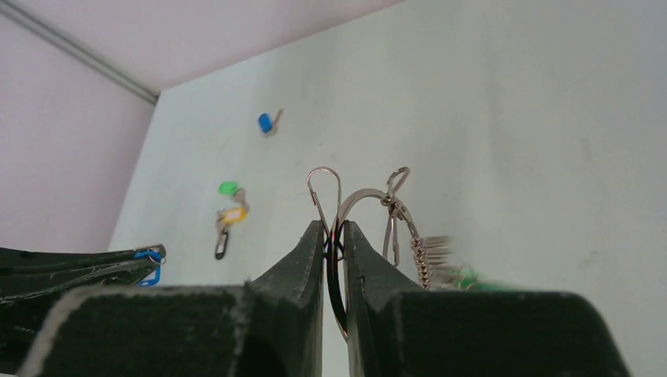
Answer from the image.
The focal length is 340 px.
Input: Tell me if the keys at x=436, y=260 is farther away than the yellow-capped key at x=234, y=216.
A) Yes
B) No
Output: B
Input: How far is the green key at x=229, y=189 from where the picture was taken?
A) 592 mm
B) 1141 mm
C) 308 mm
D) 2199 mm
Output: A
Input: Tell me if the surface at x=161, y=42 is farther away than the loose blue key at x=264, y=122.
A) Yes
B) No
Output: A
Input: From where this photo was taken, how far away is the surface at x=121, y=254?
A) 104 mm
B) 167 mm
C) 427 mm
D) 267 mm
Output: D
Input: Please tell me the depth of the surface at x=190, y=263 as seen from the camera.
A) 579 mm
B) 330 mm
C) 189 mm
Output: A
